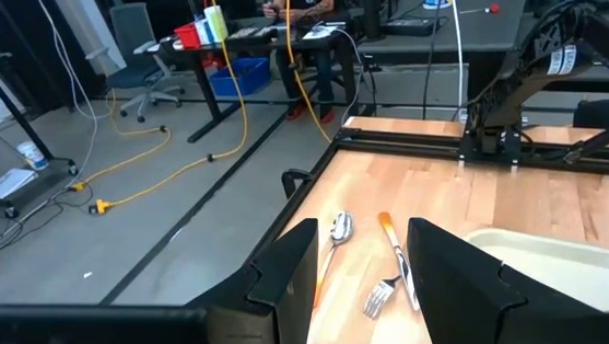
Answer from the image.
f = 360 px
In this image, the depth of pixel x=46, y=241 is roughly 2.38 m.
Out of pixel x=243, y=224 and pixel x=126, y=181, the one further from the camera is pixel x=126, y=181.
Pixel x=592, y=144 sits 0.64 m from the camera.
